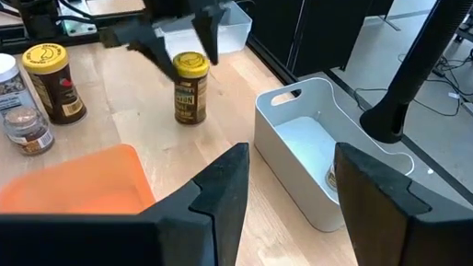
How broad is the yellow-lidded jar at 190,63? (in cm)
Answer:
4.1 cm
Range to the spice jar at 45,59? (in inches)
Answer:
14.5 in
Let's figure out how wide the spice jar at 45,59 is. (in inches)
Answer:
1.9 in
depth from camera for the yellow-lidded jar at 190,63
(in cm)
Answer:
40.3 cm
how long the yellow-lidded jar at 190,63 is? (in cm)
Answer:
10.8 cm
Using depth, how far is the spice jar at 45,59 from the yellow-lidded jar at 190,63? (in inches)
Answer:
7.0 in
